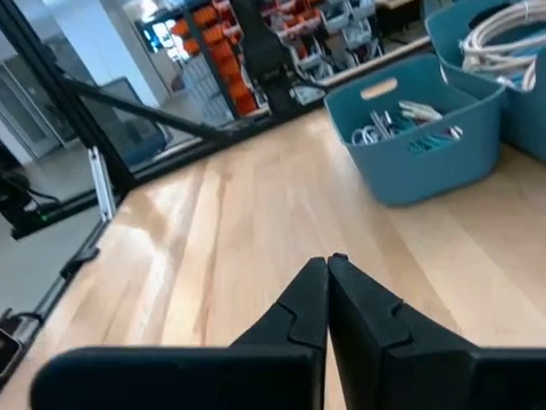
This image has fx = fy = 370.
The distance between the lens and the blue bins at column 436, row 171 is 31.8 cm.
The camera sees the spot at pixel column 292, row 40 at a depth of 220.8 cm.
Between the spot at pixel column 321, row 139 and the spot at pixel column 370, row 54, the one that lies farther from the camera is the spot at pixel column 370, row 54.
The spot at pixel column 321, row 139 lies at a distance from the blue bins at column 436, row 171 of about 28.2 cm.
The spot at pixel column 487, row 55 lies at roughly 37.6 cm from the camera.
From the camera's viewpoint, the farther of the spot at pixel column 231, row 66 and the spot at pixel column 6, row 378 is the spot at pixel column 231, row 66.
